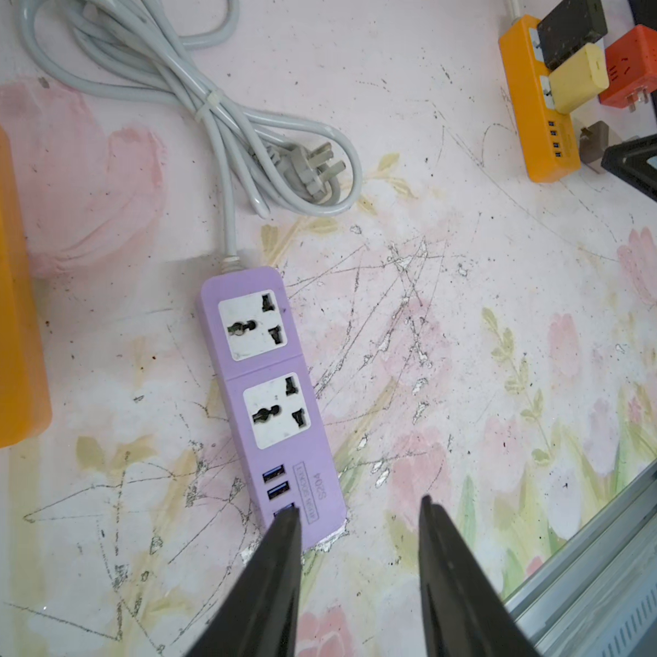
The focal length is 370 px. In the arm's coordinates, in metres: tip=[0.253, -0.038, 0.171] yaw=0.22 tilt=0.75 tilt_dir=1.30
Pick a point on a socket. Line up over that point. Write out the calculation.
Socket: pixel (260, 368)
Going straight down, the gripper lands at: (270, 453)
Error right in the image ≈ -0.008 m
Error up in the image ≈ 0.046 m
Image right, in the arm's axes = (cos(yaw), sin(yaw)) = (cos(0.22), sin(0.22)) = (0.976, 0.218)
Image up, in the arm's axes = (-sin(yaw), cos(yaw)) = (-0.218, 0.976)
Move = error right * image right + error up * image up = -0.008 * (0.976, 0.218) + 0.046 * (-0.218, 0.976) = (-0.018, 0.043) m
New position = tip + move = (0.253, -0.038) + (-0.018, 0.043) = (0.235, 0.005) m
Length of the move = sqrt((-0.018)^2 + 0.043^2) = 0.047 m
Already lined up (within 0.02 m)? 0.047 >= 0.02, so no
